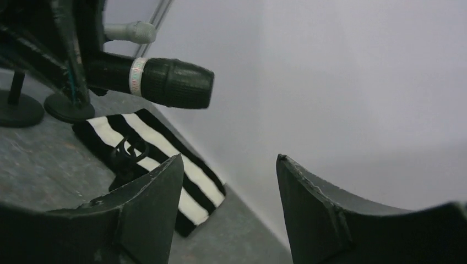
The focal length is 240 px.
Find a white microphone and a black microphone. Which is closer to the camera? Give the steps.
White microphone: pixel (136, 32), depth ~ 49.7 cm
Black microphone: pixel (170, 82), depth ~ 20.9 cm
Compare the depths: 20.9 < 49.7
Closer to the camera: black microphone
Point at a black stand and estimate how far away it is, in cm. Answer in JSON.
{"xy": [60, 109], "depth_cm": 57.5}
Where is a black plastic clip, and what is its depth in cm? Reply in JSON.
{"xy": [124, 158], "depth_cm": 32.9}
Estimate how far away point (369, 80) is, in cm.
61.1
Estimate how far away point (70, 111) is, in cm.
59.0
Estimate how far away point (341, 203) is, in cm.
7.6
